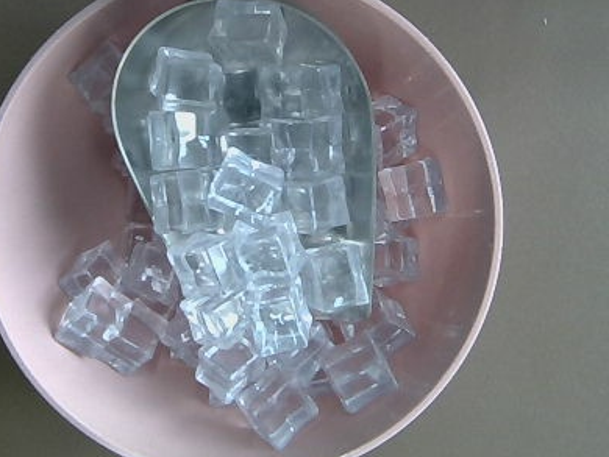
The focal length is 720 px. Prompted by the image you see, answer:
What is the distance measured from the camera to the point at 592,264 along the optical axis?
14.95 inches

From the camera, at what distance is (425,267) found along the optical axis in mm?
328

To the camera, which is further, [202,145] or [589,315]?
[589,315]

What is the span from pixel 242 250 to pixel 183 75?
0.071 m

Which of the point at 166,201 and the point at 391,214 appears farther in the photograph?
the point at 391,214

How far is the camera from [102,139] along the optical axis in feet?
1.083

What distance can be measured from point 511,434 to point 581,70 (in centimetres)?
19.0

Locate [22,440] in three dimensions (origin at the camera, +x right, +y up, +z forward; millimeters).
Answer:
(-149, -112, 383)

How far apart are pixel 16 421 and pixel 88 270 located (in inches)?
4.75

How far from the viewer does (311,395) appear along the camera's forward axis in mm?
307

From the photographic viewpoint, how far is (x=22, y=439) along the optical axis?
0.383 metres

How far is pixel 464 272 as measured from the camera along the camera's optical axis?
297 mm

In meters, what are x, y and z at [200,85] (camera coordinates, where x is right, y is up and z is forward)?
(-0.040, 0.055, 0.273)

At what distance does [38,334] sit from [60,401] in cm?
2.9

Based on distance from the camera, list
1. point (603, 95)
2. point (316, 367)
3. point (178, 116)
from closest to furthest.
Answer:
point (178, 116), point (316, 367), point (603, 95)

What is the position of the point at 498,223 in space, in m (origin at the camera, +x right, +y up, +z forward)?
(0.072, 0.002, 0.275)

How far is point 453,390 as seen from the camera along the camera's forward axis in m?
0.388

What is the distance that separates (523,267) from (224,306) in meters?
0.170

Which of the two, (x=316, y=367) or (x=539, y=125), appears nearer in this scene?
(x=316, y=367)

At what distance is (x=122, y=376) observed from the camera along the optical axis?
319 mm

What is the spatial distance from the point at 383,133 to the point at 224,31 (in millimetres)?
90

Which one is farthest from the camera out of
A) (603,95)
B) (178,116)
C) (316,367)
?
(603,95)

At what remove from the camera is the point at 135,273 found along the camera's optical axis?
0.318 m
